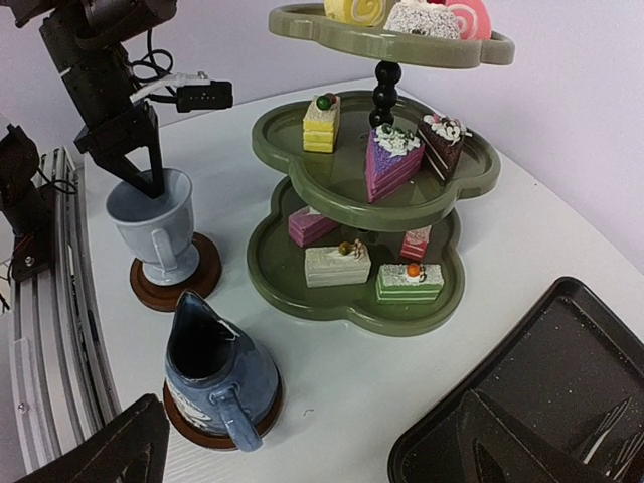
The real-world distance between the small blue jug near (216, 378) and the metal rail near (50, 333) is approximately 24.4cm.
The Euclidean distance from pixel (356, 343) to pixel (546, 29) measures 57.4cm.
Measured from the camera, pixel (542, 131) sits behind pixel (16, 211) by 16.0cm.
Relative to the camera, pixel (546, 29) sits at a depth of 40.9cm.
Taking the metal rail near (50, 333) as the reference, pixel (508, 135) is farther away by 27.9cm.
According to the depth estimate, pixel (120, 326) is 32.4cm from the camera.
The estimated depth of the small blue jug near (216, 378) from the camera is 20.6cm.
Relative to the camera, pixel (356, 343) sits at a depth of 32.7cm.
